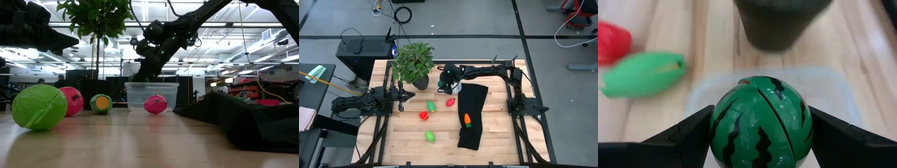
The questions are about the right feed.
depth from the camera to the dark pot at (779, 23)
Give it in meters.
0.148 m from the camera.

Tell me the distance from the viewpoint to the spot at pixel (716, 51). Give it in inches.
Roughly 9.0 in from the viewpoint.

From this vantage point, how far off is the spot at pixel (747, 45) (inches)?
9.1 in.

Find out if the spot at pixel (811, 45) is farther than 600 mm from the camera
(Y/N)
N

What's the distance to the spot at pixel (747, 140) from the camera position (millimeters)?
The spot at pixel (747, 140) sits about 67 mm away.

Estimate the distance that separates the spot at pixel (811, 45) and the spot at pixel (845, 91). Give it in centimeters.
8.0 cm

